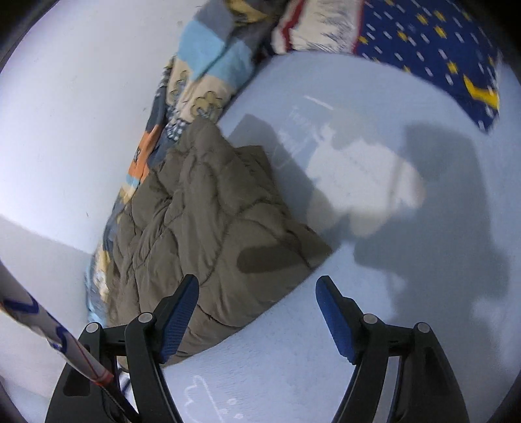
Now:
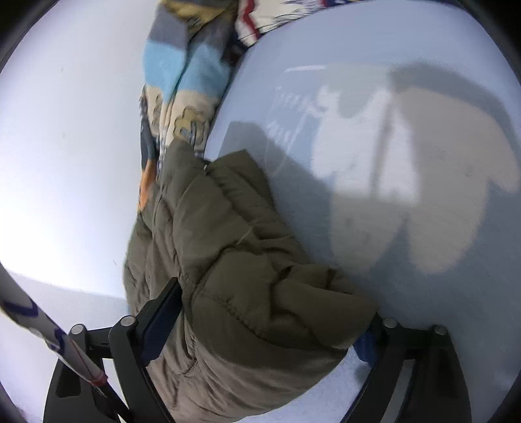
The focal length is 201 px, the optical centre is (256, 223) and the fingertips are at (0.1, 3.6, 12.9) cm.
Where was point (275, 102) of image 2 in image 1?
[290, 117]
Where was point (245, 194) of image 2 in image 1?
[261, 175]
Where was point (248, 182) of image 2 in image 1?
[261, 167]
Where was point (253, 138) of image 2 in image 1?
[265, 135]
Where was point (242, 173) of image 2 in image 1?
[258, 160]
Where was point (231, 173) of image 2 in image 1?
[251, 159]
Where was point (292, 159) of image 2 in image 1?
[295, 162]
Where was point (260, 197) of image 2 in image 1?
[268, 178]
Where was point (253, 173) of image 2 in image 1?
[264, 163]
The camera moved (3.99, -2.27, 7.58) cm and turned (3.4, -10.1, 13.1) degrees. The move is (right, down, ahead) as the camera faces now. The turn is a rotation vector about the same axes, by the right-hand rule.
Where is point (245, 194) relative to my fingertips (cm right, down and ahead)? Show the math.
Match in image 1: (261, 175)
Lens distortion: small
Without the rotation = (261, 175) rotated by (-3.4, 10.1, -13.1) degrees = (287, 183)
Shift in x = 287 - 245 = 42 px
Pixels from centre = 287 - 256 = 31 px
Depth = (focal length * move right - pixels from centre * move ahead) / shift = (201 * 3.99 - 31 * 7.58) / 42 = (801.99 - 234.98) / 42 = 567.01 / 42 = 13.5 cm
Right of the camera = (x - centre x) * depth / focal length = (245 - 256) * 13.5 / 201 = -0.7 cm
Down from the camera = (y - centre y) * depth / focal length = (194 - 223) * 13.5 / 201 = -1.9 cm
From the fingertips = (right, down, depth) - fingertips = (-0.7, -1.9, 13.5) - (0.1, 3.6, 12.9) = (-0.8, -5.5, 0.6) cm
Between the fingers? no
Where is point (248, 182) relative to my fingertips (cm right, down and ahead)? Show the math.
Match in image 1: (261, 167)
Lens distortion: small
Without the rotation = (261, 167) rotated by (-3.4, 10.1, -13.1) degrees = (285, 175)
Shift in x = 285 - 248 = 37 px
Pixels from centre = 285 - 256 = 29 px
Depth = (focal length * move right - pixels from centre * move ahead) / shift = (201 * 3.99 - 29 * 7.58) / 37 = (801.99 - 219.82) / 37 = 582.17 / 37 = 15.7 cm
Right of the camera = (x - centre x) * depth / focal length = (248 - 256) * 15.7 / 201 = -0.6 cm
Down from the camera = (y - centre y) * depth / focal length = (182 - 223) * 15.7 / 201 = -3.2 cm
From the fingertips = (right, down, depth) - fingertips = (-0.6, -3.2, 15.7) - (0.1, 3.6, 12.9) = (-0.7, -6.8, 2.8) cm
Between the fingers? no
